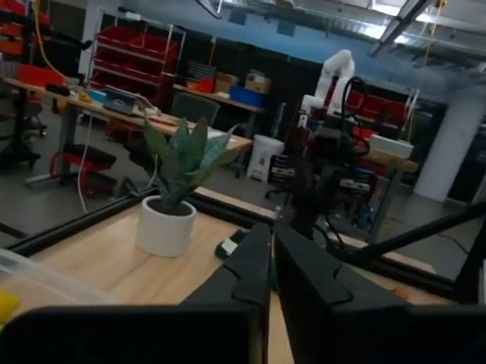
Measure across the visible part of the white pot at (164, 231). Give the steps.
Real size ≈ 9.2 cm
Edge pixels: (138, 221), (190, 232)
Size in pixels = √((190 - 138)² + (232 - 221)²) = 53 px
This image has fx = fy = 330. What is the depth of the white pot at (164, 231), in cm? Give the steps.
Distance = focal length · real size / size in pixels = 330 · 9.2 / 53 = 57.3 cm
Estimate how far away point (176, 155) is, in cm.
52.1
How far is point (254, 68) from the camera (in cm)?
488.3
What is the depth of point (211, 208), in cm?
80.5
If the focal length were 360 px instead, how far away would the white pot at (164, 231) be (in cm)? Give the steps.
Distance = focal length · real size / size in pixels = 360 · 9.2 / 53 = 62.5 cm
